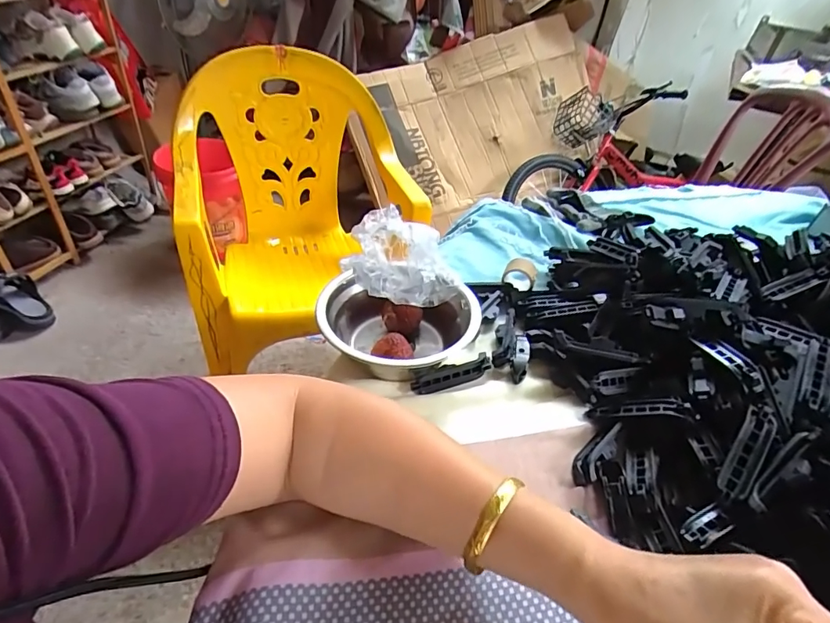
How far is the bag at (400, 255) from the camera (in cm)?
42.8
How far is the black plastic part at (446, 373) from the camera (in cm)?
39.9
